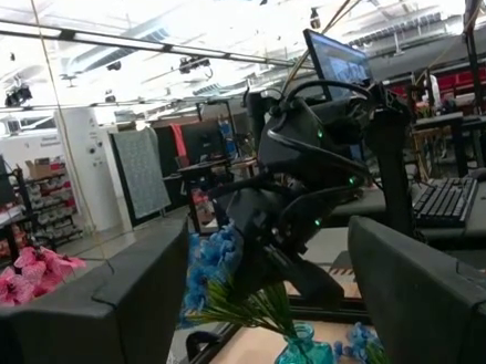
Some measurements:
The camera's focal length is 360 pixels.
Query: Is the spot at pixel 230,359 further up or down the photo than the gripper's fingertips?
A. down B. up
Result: A
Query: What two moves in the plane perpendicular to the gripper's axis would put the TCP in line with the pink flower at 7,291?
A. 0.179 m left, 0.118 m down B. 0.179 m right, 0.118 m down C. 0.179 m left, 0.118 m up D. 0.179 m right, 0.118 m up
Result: A
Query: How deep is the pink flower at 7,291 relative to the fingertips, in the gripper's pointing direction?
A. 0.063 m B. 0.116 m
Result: B
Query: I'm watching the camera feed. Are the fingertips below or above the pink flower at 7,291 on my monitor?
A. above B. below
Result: A
